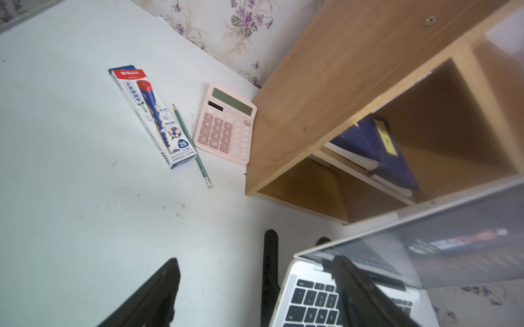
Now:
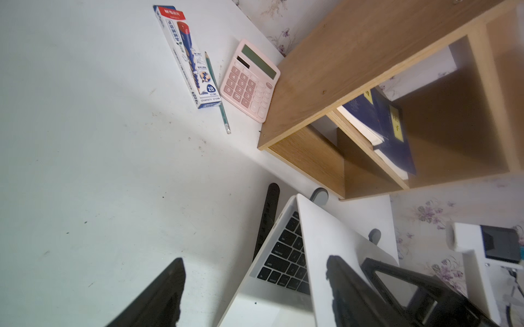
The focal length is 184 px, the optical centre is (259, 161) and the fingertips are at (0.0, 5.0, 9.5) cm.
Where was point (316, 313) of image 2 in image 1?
out of view
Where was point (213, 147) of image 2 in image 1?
[193, 209]
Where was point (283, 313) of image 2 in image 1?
out of view
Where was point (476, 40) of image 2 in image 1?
[461, 61]
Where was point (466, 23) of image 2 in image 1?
[446, 47]
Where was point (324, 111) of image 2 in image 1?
[309, 151]
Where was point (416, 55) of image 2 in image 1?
[398, 84]
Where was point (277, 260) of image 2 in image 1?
out of view
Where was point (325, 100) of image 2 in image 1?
[308, 139]
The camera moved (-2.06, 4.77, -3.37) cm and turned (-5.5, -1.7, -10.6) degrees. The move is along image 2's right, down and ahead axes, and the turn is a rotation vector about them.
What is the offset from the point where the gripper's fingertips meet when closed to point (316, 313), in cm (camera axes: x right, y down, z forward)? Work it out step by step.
Same point in image 1: out of view, so can't triangulate
Depth ≈ 15.7 cm
Right of the camera ≈ 4.9 cm
Down from the camera ≈ 12.3 cm
Offset = (right, down, depth) - fingertips = (4.9, 12.3, 15.7) - (0.0, 5.0, 9.5) = (4.9, 7.3, 6.2) cm
Between the fingers? no
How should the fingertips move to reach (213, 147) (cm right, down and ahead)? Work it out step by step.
Same point in image 1: (193, 209)
Lens distortion: small, but non-square pixels can throw off triangulation
Depth ≈ 33.6 cm
Right of the camera ≈ -8.5 cm
Down from the camera ≈ -2.3 cm
Offset = (right, down, depth) - fingertips = (-8.5, -2.3, 33.6) - (0.0, 5.0, 9.5) = (-8.5, -7.3, 24.1) cm
Between the fingers? no
